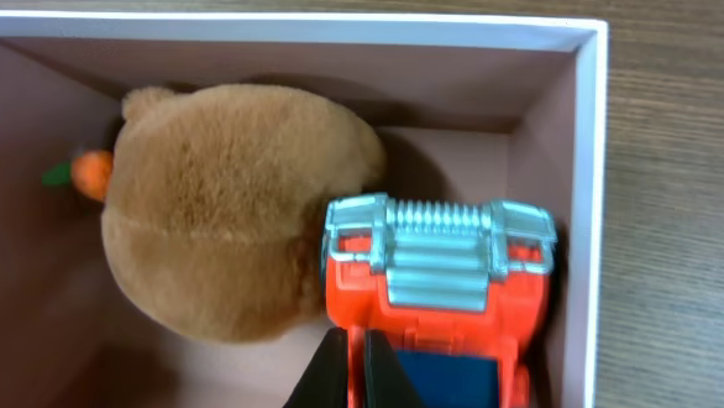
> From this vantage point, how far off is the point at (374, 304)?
Approx. 10.4 cm.
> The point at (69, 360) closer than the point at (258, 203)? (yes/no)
No.
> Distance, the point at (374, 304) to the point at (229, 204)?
Approx. 5.3 cm.
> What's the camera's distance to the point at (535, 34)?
Approx. 10.1 cm.
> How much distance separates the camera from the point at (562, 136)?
Approx. 11.6 cm.
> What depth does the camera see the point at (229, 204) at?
Approx. 12.0 cm.
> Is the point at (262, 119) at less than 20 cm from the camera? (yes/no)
Yes.
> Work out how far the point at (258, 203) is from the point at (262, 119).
Approx. 2.7 cm.
